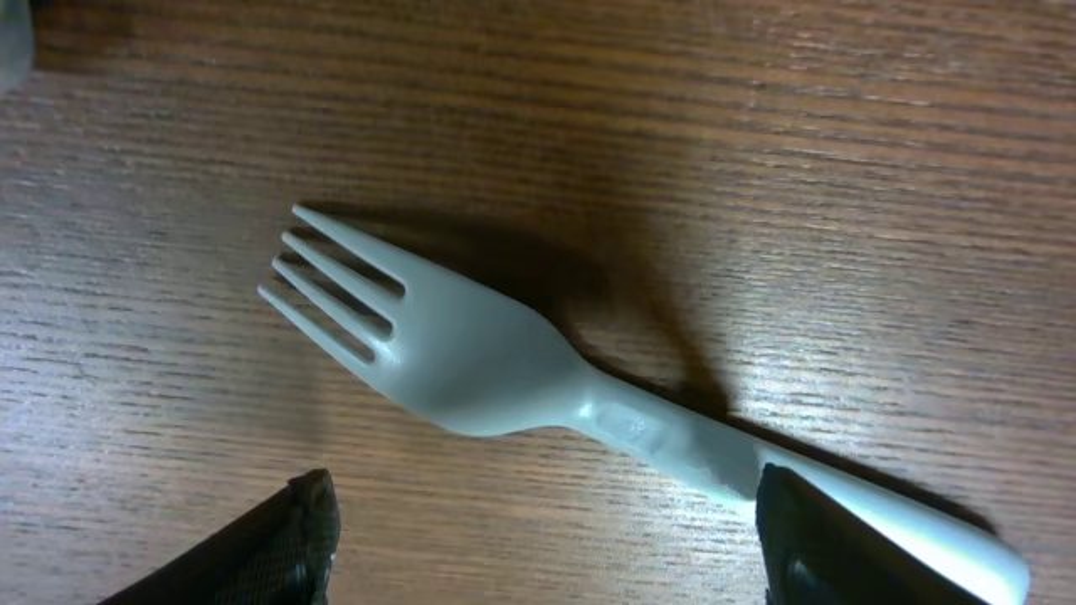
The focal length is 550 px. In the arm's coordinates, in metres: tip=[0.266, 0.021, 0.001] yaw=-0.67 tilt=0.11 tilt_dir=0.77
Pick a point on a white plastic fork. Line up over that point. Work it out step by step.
White plastic fork: at (476, 363)
Going straight down, the gripper lands at: (531, 456)
Offset right in the image ≈ -0.009 m
Offset up in the image ≈ 0.026 m
Image right, in the arm's axes = (cos(yaw), sin(yaw)) = (cos(-0.67), sin(-0.67)) = (0.784, -0.621)
Image up, in the arm's axes = (-sin(yaw), cos(yaw)) = (0.621, 0.784)
Move = offset right × image right + offset up × image up = -0.009 × (0.784, -0.621) + 0.026 × (0.621, 0.784) = (0.009, 0.026) m
Goal = tip + move = (0.266, 0.021) + (0.009, 0.026) = (0.275, 0.047) m
Distance to move = √(0.009² + 0.026²) = 0.028 m
Lined up already (within 0.02 m)? 0.028 ≥ 0.02, so no
